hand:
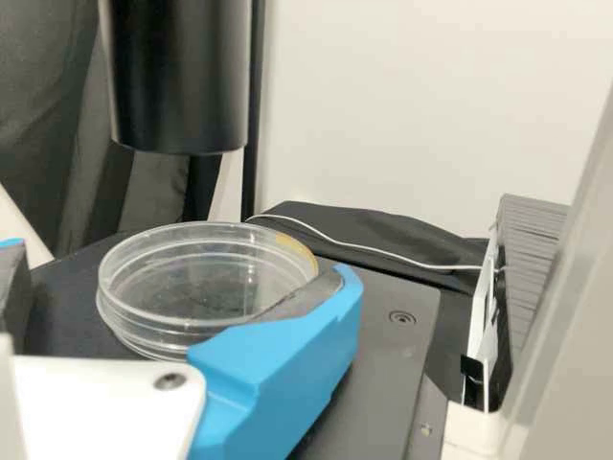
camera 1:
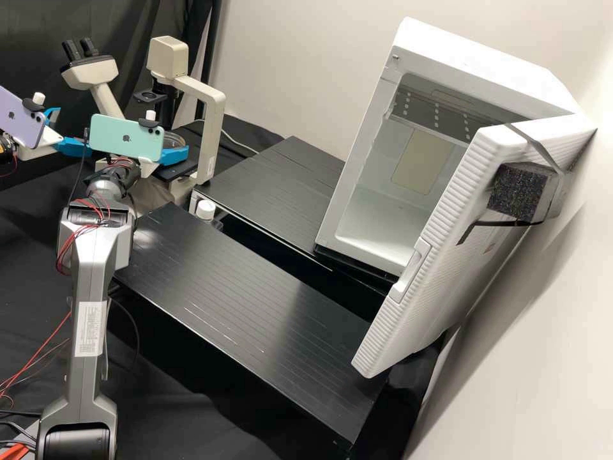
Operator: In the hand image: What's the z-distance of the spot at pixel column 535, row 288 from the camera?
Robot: 25.9 cm
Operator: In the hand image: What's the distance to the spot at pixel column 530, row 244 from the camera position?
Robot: 30.8 cm
